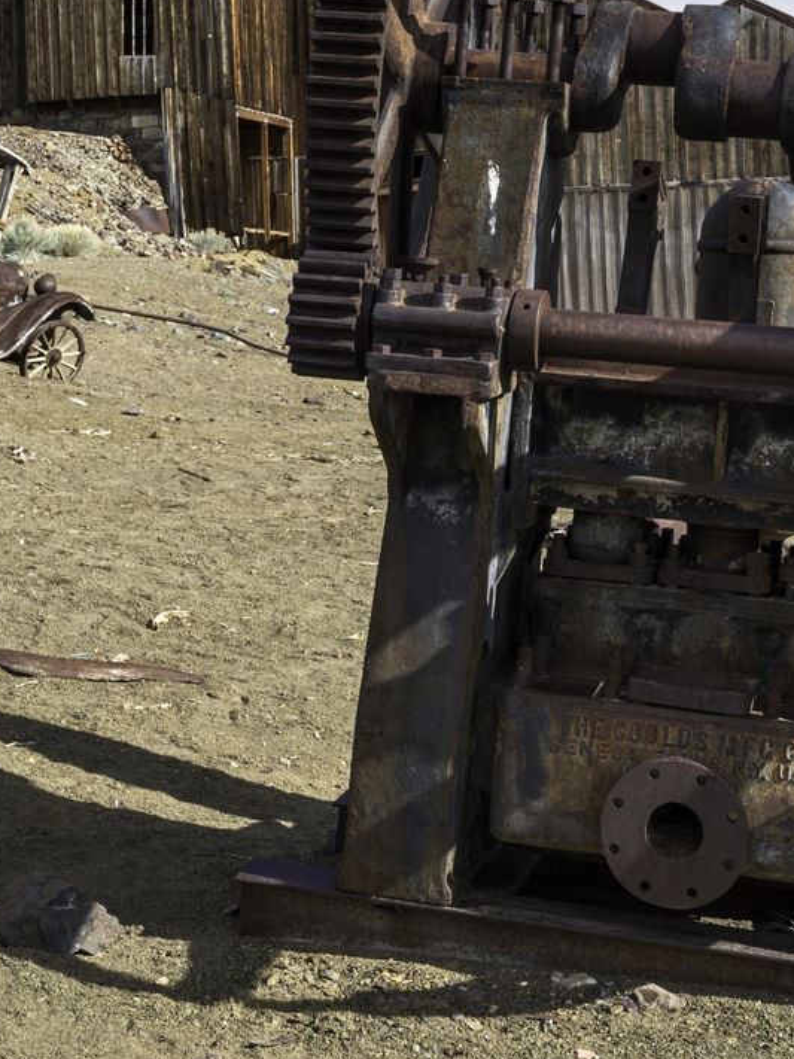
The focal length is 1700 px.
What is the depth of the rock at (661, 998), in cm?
370.1
